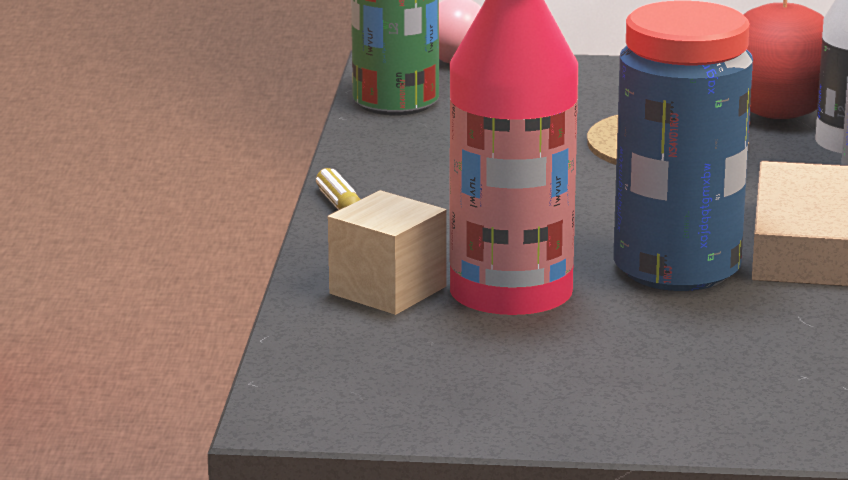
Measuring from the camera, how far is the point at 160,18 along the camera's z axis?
13.635ft

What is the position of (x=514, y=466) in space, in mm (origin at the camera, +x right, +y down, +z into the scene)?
(39, 99, 1008)

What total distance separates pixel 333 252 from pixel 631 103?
166 millimetres

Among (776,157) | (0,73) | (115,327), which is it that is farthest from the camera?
(0,73)

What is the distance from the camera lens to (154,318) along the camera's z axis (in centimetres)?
300.1

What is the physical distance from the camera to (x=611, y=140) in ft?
4.443

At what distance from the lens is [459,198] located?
1136 mm

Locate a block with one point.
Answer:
(387,251)

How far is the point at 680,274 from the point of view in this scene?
1.160 metres

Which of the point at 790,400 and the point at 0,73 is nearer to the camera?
the point at 790,400

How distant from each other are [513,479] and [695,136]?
0.712 ft

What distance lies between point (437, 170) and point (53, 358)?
65.02 inches

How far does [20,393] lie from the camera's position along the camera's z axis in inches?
110.50

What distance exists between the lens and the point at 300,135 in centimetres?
361.1

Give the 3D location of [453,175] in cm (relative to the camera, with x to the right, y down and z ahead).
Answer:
(1.4, -3.2, 113.8)

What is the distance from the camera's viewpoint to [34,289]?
308.5cm

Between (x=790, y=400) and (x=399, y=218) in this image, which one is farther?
(x=399, y=218)

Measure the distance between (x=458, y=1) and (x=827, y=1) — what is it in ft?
1.442
